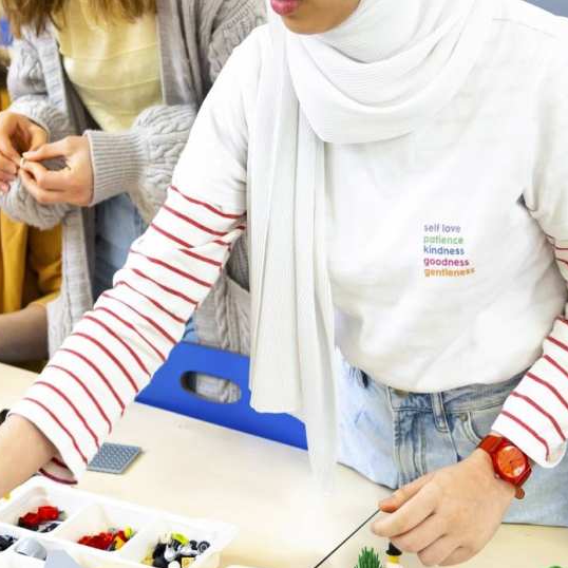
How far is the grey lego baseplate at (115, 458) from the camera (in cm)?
161.3
